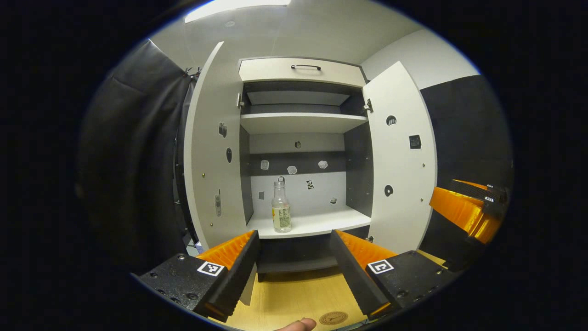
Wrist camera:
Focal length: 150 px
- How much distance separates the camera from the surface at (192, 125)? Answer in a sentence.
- Relative to the camera, the surface at (192, 125) sits at a depth of 16.7 centimeters.
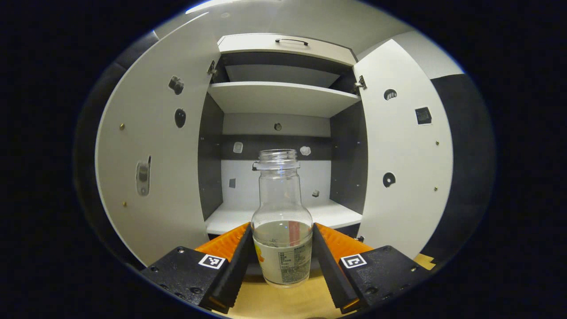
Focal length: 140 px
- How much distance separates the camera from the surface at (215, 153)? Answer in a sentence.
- Relative to the camera, the surface at (215, 153) sits at a depth of 46.9 centimeters.
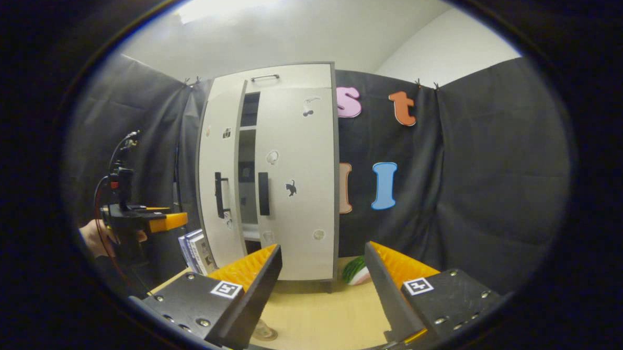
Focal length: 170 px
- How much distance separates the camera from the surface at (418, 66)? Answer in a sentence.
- Relative to the camera, the surface at (418, 66) sits at a depth of 107.0 centimeters.
